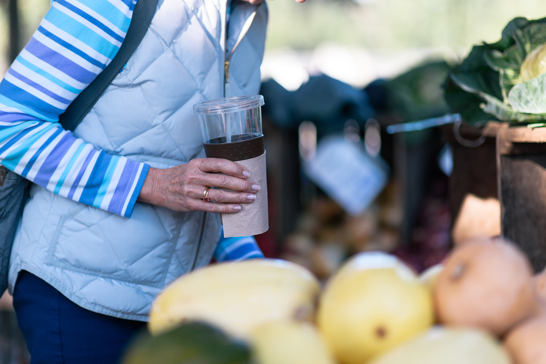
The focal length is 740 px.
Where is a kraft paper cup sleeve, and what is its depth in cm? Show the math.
Position in the image: (252, 210)
Edges: (242, 235), (264, 150)
Size in the image = √((264 − 242)² + (235 − 150)²) = 88 px
True size ≈ 12.7 cm
Depth = focal length × true size ÷ size in the image = 740 × 12.7 ÷ 88 = 106.8 cm
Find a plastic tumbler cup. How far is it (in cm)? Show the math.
Position in the image: (239, 149)
Edges: (227, 93), (253, 234)
Size in the image = √((253 − 227)² + (234 − 93)²) = 143 px
True size ≈ 20.6 cm
Depth = focal length × true size ÷ size in the image = 740 × 20.6 ÷ 143 = 106.6 cm
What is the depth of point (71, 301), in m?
1.10
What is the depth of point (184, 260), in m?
1.20
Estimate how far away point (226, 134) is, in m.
1.05
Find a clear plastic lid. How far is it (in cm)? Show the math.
Position in the image: (228, 105)
Edges: (193, 110), (263, 99)
Size in the image = √((263 − 193)² + (110 − 99)²) = 71 px
True size ≈ 10.1 cm
Depth = focal length × true size ÷ size in the image = 740 × 10.1 ÷ 71 = 105.3 cm
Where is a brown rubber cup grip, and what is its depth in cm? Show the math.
Position in the image: (235, 148)
Edges: (204, 150), (263, 146)
Size in the image = √((263 − 204)² + (150 − 146)²) = 59 px
True size ≈ 8.2 cm
Depth = focal length × true size ÷ size in the image = 740 × 8.2 ÷ 59 = 102.8 cm
